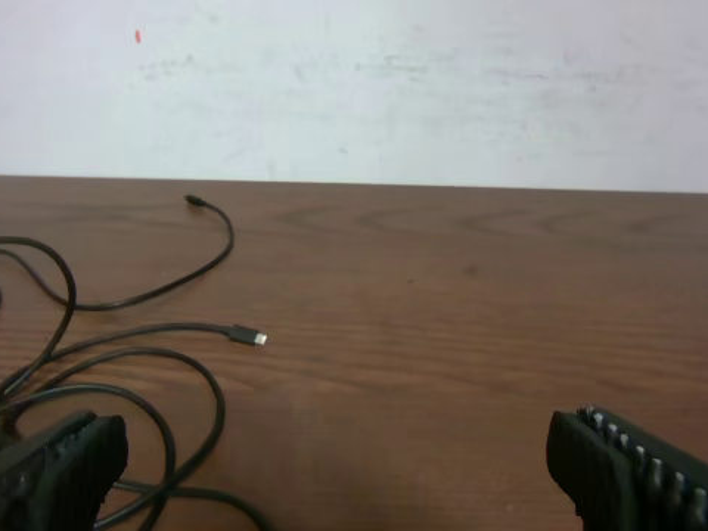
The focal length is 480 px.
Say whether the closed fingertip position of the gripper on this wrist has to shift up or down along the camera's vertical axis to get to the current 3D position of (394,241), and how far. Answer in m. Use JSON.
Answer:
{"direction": "up", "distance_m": 0.059}

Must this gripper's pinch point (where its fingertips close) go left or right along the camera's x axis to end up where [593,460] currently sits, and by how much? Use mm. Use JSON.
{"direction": "right", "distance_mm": 46}

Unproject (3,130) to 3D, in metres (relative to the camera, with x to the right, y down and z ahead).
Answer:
(-0.418, -0.161, 0.554)

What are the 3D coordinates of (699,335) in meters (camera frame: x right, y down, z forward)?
(0.279, 0.057, 0.391)

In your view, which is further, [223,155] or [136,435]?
[223,155]

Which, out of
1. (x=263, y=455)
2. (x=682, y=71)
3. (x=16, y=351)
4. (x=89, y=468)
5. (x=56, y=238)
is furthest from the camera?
(x=682, y=71)

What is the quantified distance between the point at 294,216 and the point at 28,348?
28.2 centimetres

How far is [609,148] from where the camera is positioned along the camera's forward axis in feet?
2.000

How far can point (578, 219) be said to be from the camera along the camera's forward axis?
56.4 cm

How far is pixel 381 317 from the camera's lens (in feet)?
1.272

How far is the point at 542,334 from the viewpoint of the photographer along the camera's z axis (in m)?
0.381

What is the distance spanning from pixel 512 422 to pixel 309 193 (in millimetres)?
368

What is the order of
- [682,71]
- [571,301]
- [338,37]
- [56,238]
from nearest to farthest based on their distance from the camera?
[571,301]
[56,238]
[338,37]
[682,71]

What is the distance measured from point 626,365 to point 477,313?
11.3 centimetres

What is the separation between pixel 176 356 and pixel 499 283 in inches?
11.12

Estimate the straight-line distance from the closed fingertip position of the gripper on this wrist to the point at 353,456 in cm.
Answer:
19.8

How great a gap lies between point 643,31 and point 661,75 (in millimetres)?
59

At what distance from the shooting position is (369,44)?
0.533 m

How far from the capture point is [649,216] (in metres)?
0.583

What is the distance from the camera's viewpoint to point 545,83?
56.5 centimetres

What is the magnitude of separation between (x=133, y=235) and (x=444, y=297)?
312mm

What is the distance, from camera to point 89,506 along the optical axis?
0.085 m

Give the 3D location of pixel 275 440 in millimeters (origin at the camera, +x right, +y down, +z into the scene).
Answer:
(-47, 104, 283)

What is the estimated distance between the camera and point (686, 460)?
0.075m

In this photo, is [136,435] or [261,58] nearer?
[136,435]

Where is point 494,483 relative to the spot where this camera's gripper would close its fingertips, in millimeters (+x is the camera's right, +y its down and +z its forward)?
(82, 88, 174)

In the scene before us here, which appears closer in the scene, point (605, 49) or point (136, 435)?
point (136, 435)
